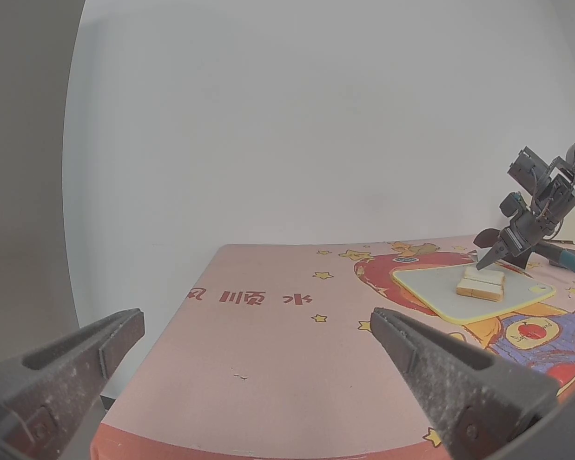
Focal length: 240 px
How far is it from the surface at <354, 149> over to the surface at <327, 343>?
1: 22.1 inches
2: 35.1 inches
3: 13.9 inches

1

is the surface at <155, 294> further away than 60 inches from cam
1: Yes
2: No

2

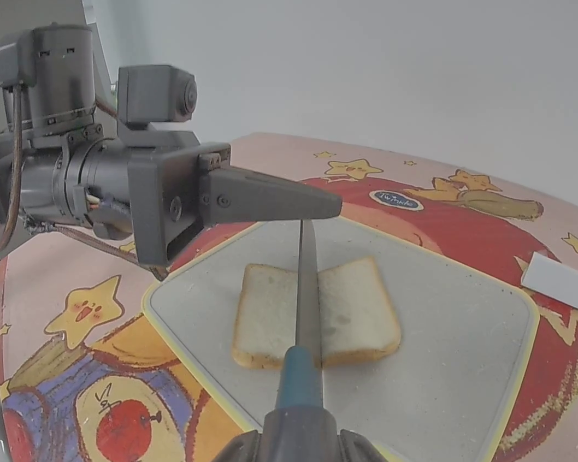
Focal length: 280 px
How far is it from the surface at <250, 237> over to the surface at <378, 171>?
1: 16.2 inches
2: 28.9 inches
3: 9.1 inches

3

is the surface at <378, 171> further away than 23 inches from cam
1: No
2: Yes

1

